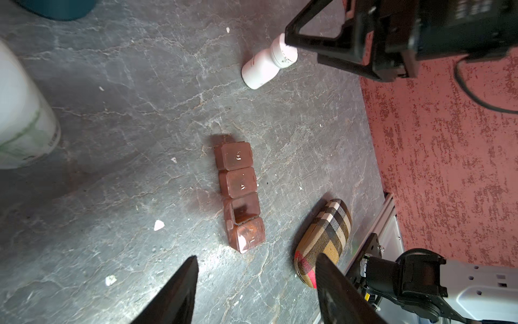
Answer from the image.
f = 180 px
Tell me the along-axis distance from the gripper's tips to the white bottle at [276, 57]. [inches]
around 6.9 inches
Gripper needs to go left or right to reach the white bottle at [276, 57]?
right
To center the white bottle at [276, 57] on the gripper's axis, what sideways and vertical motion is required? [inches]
right by 1.0 inches, up by 3.6 inches
